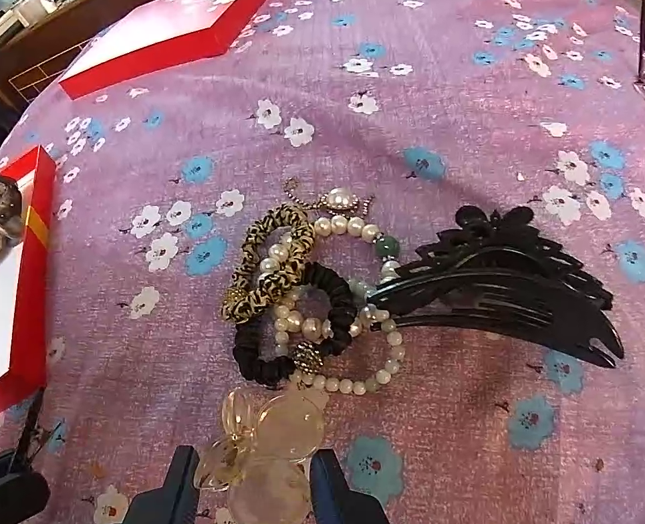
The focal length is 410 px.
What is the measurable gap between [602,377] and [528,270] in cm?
6.1

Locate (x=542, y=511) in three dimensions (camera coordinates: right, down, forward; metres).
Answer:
(0.090, 0.087, 0.120)

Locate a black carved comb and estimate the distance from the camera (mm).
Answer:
[506,286], 147 mm

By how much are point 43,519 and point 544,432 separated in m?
0.245

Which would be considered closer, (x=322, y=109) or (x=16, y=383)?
(x=16, y=383)

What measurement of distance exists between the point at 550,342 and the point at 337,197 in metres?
0.130

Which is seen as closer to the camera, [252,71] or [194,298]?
[194,298]

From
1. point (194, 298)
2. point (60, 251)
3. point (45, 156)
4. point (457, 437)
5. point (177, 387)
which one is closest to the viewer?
point (457, 437)

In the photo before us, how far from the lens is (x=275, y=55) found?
0.352 metres

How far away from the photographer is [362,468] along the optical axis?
0.469ft

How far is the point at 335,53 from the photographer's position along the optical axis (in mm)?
333

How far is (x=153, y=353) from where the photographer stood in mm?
193

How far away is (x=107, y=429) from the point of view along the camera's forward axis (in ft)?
0.561

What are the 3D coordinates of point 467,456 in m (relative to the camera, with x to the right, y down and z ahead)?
(0.059, 0.071, 0.139)

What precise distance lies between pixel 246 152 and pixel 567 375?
22.7cm

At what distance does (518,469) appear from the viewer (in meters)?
0.132

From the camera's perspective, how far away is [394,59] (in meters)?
0.311

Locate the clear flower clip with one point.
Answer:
[269,460]

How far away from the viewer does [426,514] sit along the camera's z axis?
0.129 meters
